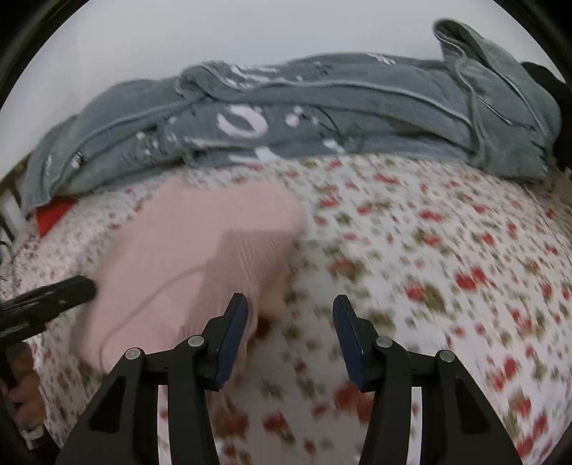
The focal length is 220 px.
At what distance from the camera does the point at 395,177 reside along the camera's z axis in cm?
29.2

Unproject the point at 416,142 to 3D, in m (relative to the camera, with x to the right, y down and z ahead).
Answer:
(0.229, -0.184, 0.324)

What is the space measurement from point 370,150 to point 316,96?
0.13 meters

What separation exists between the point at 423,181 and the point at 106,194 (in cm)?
76.7

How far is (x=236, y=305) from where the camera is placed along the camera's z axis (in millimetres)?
99

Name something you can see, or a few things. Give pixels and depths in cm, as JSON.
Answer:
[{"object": "floral bed sheet", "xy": [429, 269], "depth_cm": 16.4}]

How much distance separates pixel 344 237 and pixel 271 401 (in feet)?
0.53

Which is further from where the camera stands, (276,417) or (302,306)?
(302,306)

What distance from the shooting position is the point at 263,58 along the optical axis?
1.630 ft

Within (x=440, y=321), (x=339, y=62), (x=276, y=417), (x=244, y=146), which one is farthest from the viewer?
(x=339, y=62)

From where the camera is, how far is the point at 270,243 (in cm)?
15.9

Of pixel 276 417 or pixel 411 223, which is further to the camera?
pixel 411 223

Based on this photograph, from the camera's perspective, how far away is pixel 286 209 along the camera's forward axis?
0.635 ft

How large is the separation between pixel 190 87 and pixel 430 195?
1.697 ft

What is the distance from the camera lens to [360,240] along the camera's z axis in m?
0.21

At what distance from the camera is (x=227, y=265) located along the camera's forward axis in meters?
0.15

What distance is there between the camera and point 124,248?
0.17 meters

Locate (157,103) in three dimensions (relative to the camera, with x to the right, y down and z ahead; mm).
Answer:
(-316, -332, 373)
